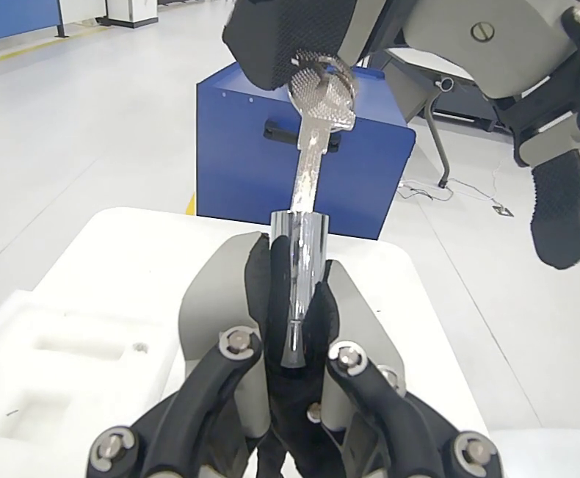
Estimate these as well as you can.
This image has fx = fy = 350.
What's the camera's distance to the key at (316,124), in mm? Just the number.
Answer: 127
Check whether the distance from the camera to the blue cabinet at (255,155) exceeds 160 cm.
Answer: nope
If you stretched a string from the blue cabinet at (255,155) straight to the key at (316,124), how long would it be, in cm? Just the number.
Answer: 58.4
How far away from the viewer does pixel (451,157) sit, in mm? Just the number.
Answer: 3298
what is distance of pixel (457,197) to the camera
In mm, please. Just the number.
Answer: 2541
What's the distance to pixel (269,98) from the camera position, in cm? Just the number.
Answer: 64.7
